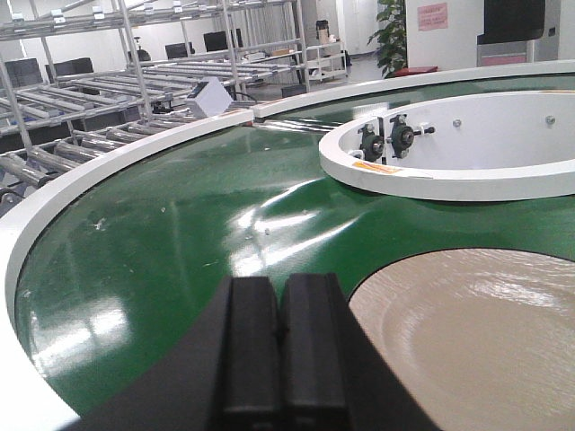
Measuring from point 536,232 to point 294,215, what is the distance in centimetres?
30.3

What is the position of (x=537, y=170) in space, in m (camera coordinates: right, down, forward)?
(0.331, -0.033, 0.570)

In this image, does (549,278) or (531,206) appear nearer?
(549,278)

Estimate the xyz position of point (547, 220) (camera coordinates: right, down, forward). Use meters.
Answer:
(0.313, 0.028, 0.520)

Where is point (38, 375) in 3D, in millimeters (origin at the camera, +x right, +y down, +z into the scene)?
(-194, 145, 359)

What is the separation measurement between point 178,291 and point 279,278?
113mm

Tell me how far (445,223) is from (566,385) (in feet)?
0.936

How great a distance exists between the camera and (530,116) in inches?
39.86

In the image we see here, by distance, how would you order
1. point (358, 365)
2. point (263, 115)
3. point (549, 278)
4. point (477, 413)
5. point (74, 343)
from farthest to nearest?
point (263, 115), point (74, 343), point (549, 278), point (477, 413), point (358, 365)

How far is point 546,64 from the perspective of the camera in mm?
1419

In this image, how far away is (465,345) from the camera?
324 mm

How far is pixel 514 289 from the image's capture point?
14.16 inches

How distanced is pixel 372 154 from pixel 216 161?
0.350 meters

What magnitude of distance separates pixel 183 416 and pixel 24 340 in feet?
1.500

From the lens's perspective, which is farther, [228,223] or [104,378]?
[228,223]

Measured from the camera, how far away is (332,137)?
2.937 ft

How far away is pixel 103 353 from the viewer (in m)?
0.407

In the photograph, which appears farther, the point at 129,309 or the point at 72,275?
the point at 72,275

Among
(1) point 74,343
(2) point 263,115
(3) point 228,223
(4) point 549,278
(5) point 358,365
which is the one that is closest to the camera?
(5) point 358,365

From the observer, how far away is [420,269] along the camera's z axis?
385mm

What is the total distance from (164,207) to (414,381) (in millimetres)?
545

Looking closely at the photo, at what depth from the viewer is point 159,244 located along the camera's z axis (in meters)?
0.614

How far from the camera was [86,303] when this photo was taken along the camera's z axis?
19.43 inches
